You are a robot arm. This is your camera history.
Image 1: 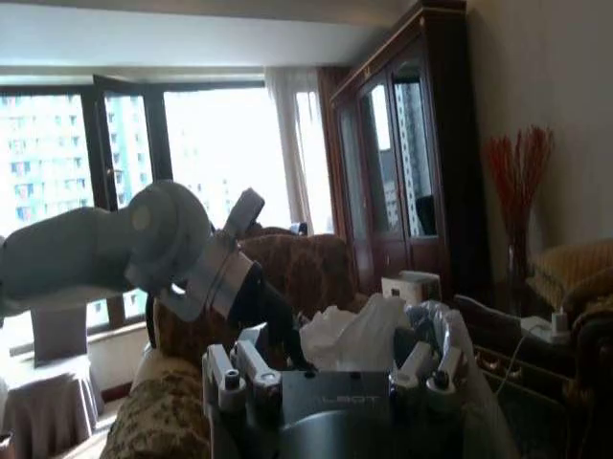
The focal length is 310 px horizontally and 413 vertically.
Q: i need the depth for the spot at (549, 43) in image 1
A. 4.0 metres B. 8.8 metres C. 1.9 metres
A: C
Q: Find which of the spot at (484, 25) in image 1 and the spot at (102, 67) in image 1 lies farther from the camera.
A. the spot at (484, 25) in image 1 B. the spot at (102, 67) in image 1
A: B
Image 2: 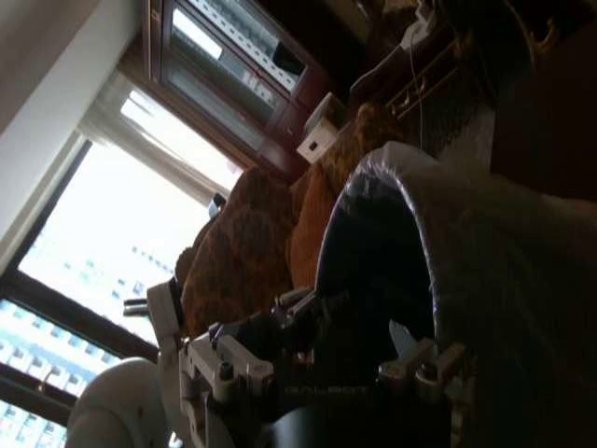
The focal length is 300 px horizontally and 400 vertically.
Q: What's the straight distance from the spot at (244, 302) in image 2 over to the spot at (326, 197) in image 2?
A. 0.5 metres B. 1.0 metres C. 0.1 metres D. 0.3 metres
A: A
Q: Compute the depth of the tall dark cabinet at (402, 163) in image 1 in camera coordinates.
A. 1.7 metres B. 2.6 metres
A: B
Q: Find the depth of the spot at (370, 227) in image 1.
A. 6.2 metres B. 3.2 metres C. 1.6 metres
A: B
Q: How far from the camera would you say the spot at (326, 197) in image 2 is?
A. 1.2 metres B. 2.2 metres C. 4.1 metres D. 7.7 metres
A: A
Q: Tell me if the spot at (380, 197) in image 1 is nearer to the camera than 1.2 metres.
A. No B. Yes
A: A
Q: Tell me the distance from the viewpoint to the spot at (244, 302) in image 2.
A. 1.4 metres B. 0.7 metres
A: A
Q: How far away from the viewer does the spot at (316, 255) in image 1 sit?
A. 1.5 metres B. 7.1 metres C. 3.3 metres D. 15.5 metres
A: A
